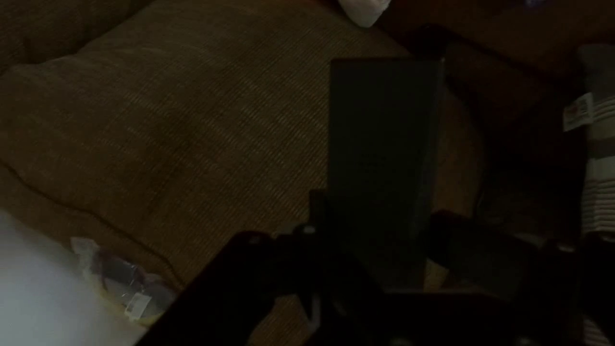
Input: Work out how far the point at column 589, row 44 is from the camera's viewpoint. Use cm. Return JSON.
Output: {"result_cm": 46.0}
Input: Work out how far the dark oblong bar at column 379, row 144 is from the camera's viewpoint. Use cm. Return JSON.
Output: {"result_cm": 13.7}
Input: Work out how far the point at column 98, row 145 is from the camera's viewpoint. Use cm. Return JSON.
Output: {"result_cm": 34.0}
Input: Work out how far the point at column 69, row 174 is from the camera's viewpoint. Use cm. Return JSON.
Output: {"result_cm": 34.7}
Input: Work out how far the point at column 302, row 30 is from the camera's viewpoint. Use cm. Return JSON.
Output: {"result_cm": 41.8}
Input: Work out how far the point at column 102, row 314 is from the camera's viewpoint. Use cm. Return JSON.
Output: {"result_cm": 48.2}
